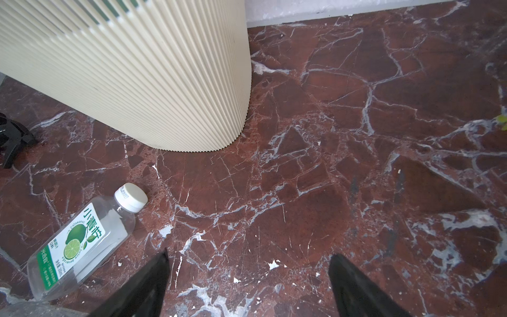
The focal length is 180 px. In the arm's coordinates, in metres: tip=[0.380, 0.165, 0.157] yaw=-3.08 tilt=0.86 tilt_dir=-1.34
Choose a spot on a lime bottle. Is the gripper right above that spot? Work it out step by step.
Lime bottle: at (82, 241)
Going straight down, the gripper lands at: (267, 246)
Offset right in the image ~ -0.238 m
Offset up in the image ~ 0.008 m
Image right, in the arm's axes = (cos(yaw), sin(yaw)) = (cos(-3.08), sin(-3.08)) = (-0.998, -0.062)
Image up, in the arm's axes = (-sin(yaw), cos(yaw)) = (0.062, -0.998)
Move = offset right * image right + offset up * image up = -0.238 * (-0.998, -0.062) + 0.008 * (0.062, -0.998) = (0.238, 0.007) m
New position = tip + move = (0.380, 0.165) + (0.238, 0.007) = (0.618, 0.172) m
Distance to move = sqrt(0.238**2 + 0.007**2) = 0.238 m
Lined up (within 0.02 m)? 0.238 >= 0.02, so no
